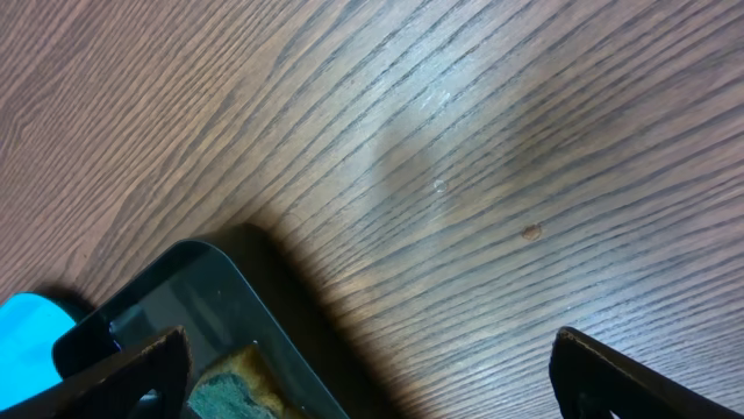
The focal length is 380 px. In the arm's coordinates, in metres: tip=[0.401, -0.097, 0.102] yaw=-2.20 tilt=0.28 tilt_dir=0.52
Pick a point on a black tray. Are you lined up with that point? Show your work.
Black tray: at (222, 304)
Spot straight below the gripper: (424, 212)
Offset right in the picture ≈ -0.128 m
Offset up in the picture ≈ -0.075 m
Picture right, in the arm's axes = (cos(yaw), sin(yaw)) = (cos(-2.20), sin(-2.20)) = (-0.589, -0.808)
Picture up, in the arm's axes = (-sin(yaw), cos(yaw)) = (0.808, -0.589)
Move = offset right · picture right + offset up · picture up = -0.128 · (-0.589, -0.808) + (-0.075) · (0.808, -0.589) = (0.015, 0.148) m
Goal = tip + move = (0.401, -0.097) + (0.015, 0.148) = (0.416, 0.051) m
Length of the move = √(0.015² + 0.148²) = 0.149 m
Lined up (within 0.02 m)? 0.149 ≥ 0.02, so no
